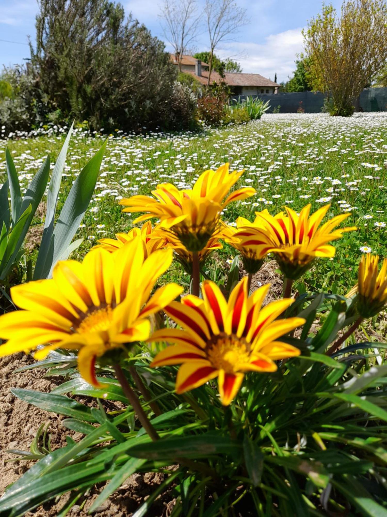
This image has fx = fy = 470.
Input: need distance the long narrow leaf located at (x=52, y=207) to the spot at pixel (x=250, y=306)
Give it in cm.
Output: 48.3 centimetres
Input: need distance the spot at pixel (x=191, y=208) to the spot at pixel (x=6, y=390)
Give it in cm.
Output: 51.7 centimetres
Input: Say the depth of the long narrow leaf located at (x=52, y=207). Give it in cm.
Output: 95.7 centimetres
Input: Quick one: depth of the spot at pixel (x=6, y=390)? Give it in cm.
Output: 90.5 centimetres
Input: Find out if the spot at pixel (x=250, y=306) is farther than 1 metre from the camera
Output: no
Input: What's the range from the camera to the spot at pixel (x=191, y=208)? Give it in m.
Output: 0.716 metres
